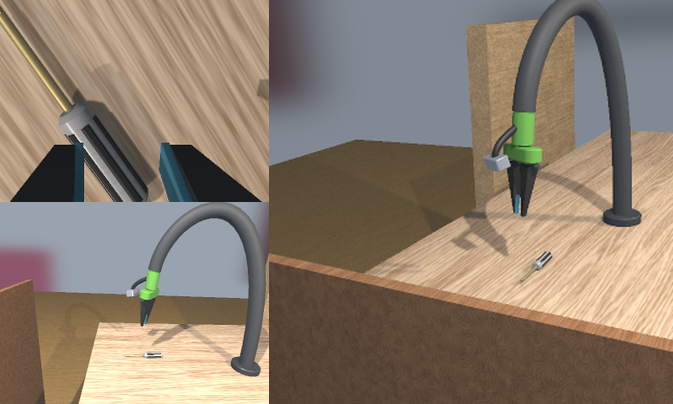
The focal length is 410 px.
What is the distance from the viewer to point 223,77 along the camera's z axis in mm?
229

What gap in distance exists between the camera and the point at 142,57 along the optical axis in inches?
8.75

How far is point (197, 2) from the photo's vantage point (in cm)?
21.7

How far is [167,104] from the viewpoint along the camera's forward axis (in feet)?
0.756

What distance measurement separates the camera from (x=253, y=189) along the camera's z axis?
0.815ft

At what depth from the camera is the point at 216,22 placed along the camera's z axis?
220 mm
